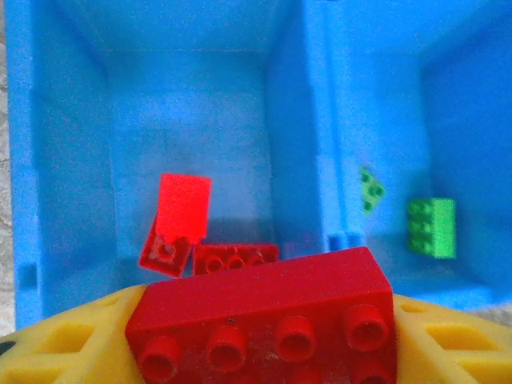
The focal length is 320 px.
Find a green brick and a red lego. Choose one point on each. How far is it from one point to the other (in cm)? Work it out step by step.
Green brick: at (430, 224), depth ≈ 25.7 cm
Red lego: at (302, 320), depth ≈ 6.6 cm
Difference in the image plane ≈ 13.2 cm
Depth difference = 25.7 - 6.6 = 19.1 cm
Distance = √(difference in the image plane² + depth difference²) = √(13.2² + 19.1²) = 23.2 cm
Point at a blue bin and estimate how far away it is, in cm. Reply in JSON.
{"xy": [269, 98], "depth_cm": 26.0}
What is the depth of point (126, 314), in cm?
7.4
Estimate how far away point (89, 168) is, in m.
0.199
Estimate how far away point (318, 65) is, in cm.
16.4
